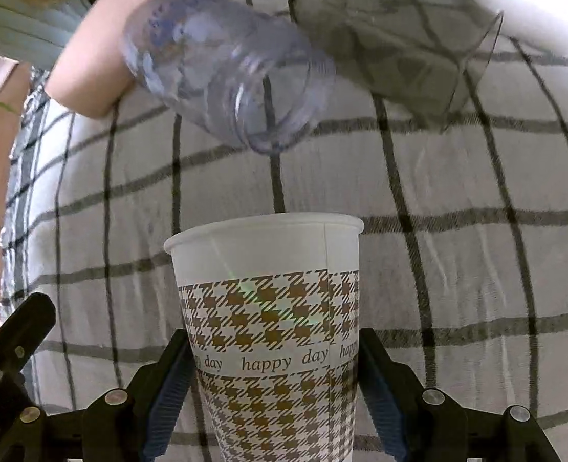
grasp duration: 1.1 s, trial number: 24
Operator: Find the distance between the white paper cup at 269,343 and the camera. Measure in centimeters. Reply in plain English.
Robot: 7.9 cm, roughly.
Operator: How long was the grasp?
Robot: The grasp lasted 1.1 s.
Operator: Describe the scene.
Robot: A black gripper is around a white paper cup with a brown checked pattern, above a light cloth with dark grid lines. Behind it are a ribbed clear purplish-blue cup, a clear greyish cup and a pale peach object, all lying near the top of the view.
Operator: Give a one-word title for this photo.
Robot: Cups
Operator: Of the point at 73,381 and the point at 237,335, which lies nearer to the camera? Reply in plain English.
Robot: I'd say the point at 237,335.
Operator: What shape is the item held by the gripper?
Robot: A tapered cylinder
